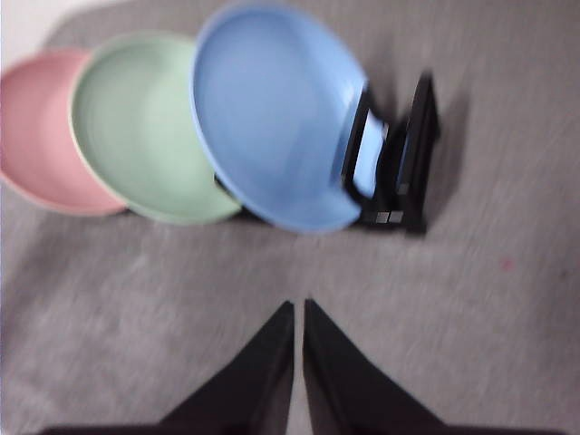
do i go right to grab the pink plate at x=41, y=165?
no
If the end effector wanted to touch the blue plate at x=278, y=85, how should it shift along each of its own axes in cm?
1.7 cm to the left / 4.9 cm up / 27.7 cm forward
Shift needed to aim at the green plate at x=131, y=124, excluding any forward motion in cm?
16.4 cm to the left / 1.0 cm up
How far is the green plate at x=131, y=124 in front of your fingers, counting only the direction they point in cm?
30.8 cm
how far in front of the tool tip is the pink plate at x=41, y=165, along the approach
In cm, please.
34.3 cm
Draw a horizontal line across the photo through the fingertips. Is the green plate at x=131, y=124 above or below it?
above
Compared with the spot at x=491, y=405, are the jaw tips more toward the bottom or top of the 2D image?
top
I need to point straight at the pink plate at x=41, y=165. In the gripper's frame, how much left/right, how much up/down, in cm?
28.5 cm to the left / 4.1 cm down
